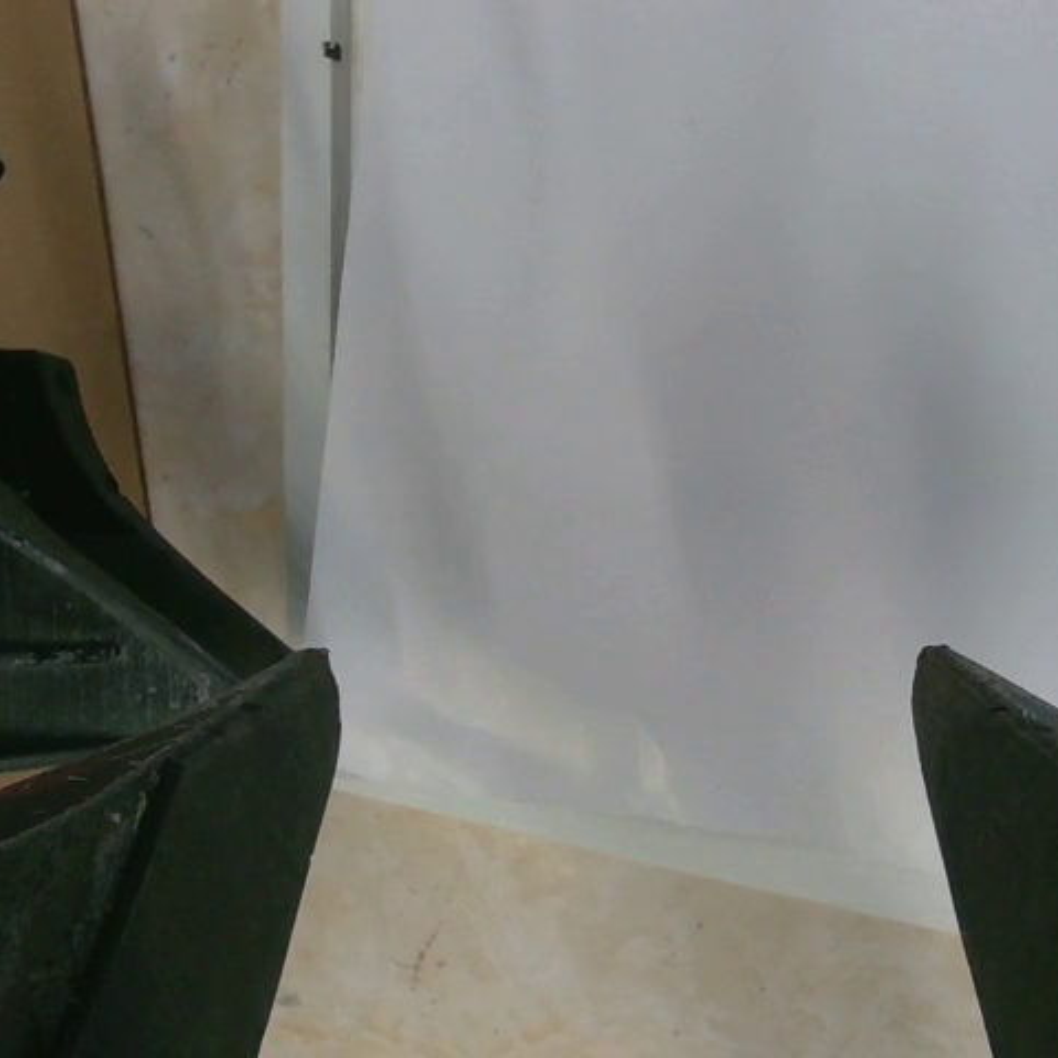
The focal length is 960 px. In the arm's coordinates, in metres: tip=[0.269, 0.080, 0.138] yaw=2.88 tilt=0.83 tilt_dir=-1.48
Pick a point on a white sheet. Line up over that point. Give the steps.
White sheet: pixel (997, 329)
Spot straight below the gripper: (791, 566)
Error right in the picture ≈ 0.051 m
Error up in the picture ≈ 0.063 m
Picture right, in the arm's axes = (cos(yaw), sin(yaw)) = (cos(2.88), sin(2.88)) = (-0.966, 0.259)
Picture up, in the arm's axes = (-sin(yaw), cos(yaw)) = (-0.259, -0.966)
Move = error right × picture right + error up × picture up = 0.051 × (-0.966, 0.259) + 0.063 × (-0.259, -0.966) = (-0.066, -0.048) m
Target = tip + move = (0.269, 0.080) + (-0.066, -0.048) = (0.203, 0.032) m
Length of the move = √((-0.066)² + (-0.048)²) = 0.082 m
Lined up already (within 0.02 m)? 0.082 ≥ 0.02, so no
